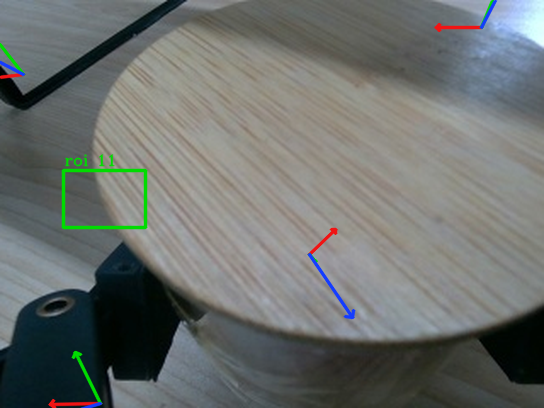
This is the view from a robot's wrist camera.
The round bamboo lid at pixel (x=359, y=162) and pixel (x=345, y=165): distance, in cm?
0.2 centimeters.

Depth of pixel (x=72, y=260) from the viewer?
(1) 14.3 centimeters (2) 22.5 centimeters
1

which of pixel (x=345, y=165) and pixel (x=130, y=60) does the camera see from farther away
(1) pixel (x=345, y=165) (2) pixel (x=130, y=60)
2

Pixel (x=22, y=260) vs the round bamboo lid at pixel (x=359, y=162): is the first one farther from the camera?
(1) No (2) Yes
2

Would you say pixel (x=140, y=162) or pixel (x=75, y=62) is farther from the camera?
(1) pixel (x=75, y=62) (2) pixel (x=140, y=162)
1

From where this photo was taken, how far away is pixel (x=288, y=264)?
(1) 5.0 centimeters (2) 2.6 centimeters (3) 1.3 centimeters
1

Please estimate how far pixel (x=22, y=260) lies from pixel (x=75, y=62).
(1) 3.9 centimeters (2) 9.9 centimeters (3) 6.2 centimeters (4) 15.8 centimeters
4

